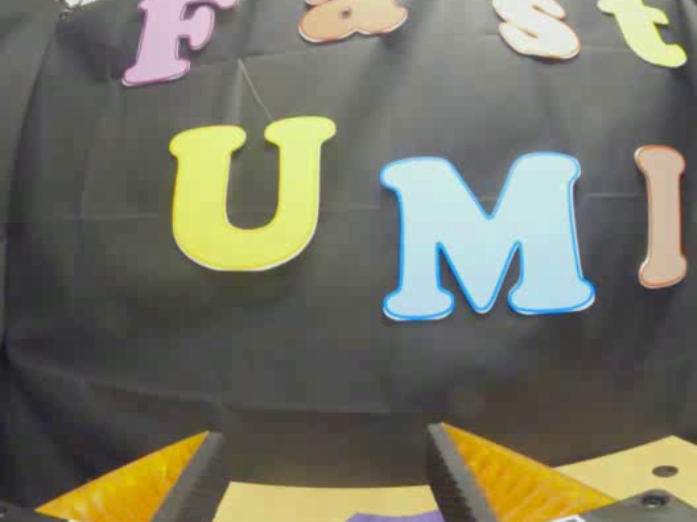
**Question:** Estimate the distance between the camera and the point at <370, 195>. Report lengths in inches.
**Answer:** Roughly 31.4 inches.

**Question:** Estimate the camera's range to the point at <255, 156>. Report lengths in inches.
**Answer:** Roughly 33.8 inches.

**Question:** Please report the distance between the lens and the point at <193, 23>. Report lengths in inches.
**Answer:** Roughly 38.1 inches.

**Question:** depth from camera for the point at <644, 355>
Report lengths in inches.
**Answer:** Roughly 27.9 inches.

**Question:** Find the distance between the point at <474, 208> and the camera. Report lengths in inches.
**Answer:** Roughly 29.4 inches.

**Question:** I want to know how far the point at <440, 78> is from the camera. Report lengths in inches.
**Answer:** Roughly 32.4 inches.

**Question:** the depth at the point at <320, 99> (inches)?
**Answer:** Roughly 34.0 inches.

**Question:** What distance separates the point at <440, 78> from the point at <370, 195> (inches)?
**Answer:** Roughly 13.7 inches.

